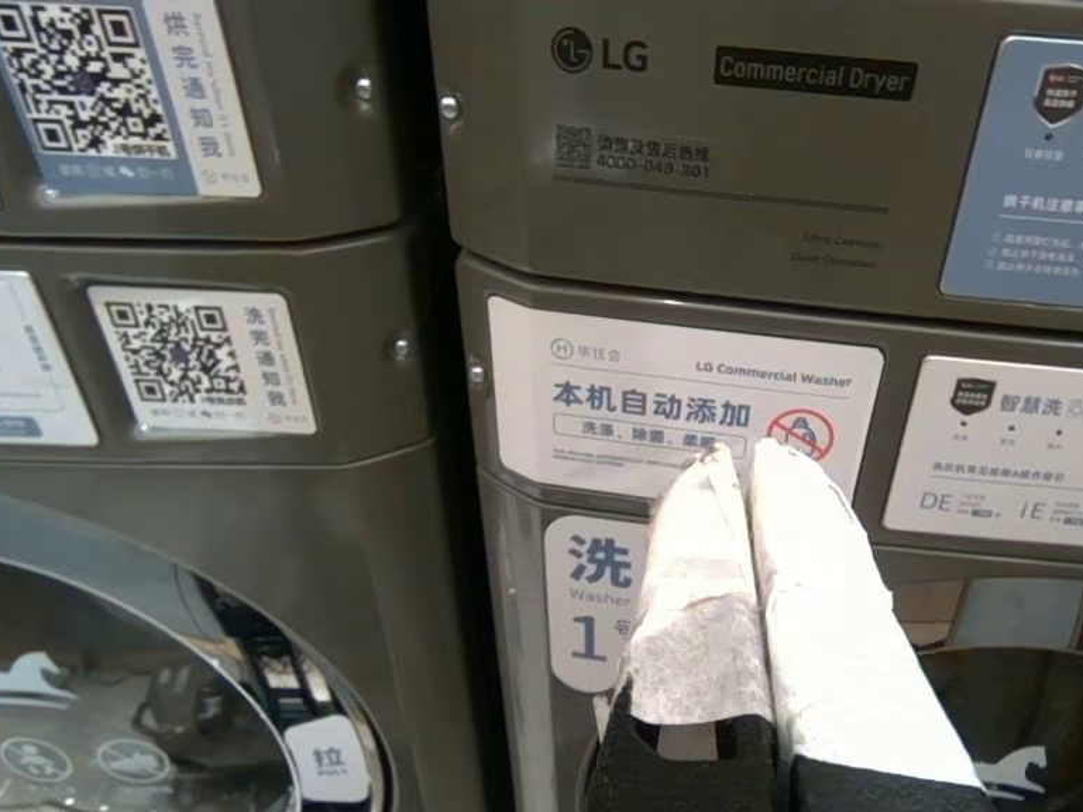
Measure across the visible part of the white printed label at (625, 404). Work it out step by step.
Physical span: about 18.7 cm
Endpoints: (495, 387), (864, 437)
Apparent span = sqrt((864 - 495)^2 + (437 - 387)^2) = 372 px
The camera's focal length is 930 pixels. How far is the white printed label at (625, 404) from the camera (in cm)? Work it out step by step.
Depth = focal length * physical span / apparent span = 930 * 18.7 / 372 = 46.8 cm
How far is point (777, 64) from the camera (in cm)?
34.9
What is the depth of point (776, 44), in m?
0.345
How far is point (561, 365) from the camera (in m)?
0.455
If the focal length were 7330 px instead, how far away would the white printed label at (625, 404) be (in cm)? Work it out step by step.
Depth = focal length * physical span / apparent span = 7330 * 18.7 / 372 = 368.5 cm
